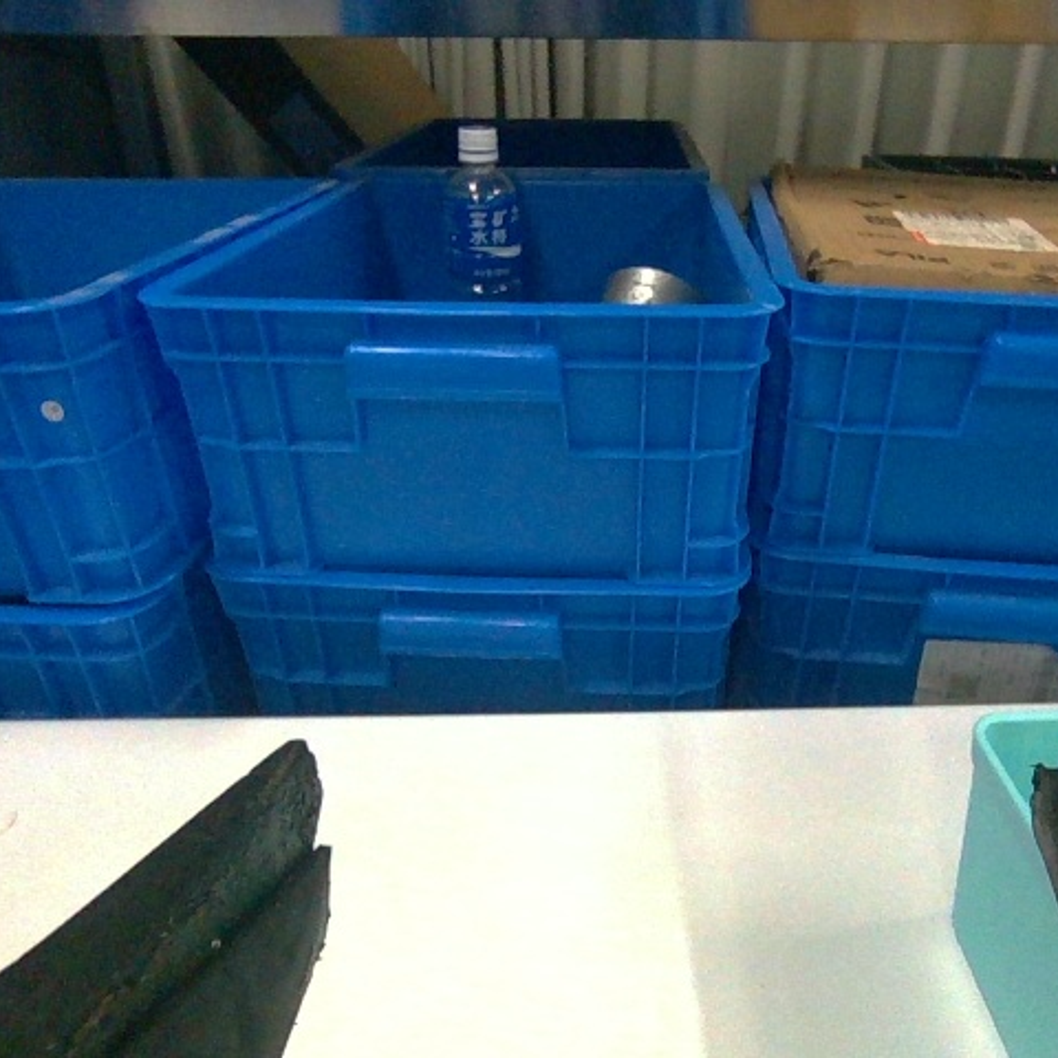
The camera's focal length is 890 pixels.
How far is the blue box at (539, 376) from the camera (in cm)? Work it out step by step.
Physical span ≈ 29.0 cm
Edge pixels: (176, 373), (756, 378)
Span in the image = √((756 − 176)² + (378 − 373)²) = 580 px
Distance = focal length × physical span ÷ span in the image = 890 × 29.0 ÷ 580 = 44.5 cm
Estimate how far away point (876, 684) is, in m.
0.584
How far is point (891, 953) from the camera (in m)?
0.366
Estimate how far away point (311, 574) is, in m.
0.504
